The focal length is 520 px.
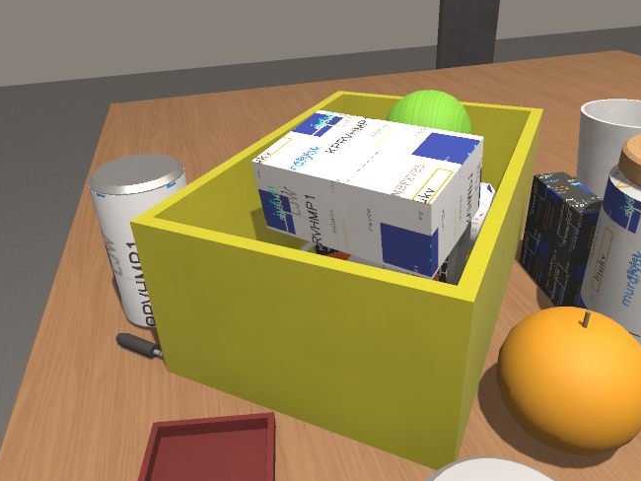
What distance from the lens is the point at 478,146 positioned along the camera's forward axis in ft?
1.13

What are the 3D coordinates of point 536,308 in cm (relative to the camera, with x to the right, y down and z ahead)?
(17.0, 5.3, 41.1)

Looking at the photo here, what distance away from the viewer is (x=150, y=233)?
1.003 ft

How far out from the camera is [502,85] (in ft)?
3.18

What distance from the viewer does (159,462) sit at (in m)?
0.30

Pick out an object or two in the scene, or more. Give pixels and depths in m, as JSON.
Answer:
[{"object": "plug", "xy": [139, 345], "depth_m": 0.381}, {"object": "box", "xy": [559, 236], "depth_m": 0.392}]

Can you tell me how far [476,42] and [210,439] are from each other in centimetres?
244.9

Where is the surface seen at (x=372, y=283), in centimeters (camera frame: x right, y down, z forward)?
(2.5, 2.0, 25.0)

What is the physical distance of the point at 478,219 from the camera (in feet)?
1.46

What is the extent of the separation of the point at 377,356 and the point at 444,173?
0.12 metres

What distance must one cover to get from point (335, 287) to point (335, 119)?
17.9 centimetres

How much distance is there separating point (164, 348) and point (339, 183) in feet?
0.54

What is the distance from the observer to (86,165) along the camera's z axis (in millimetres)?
2622

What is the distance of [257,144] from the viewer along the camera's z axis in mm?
411

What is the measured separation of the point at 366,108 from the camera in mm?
523
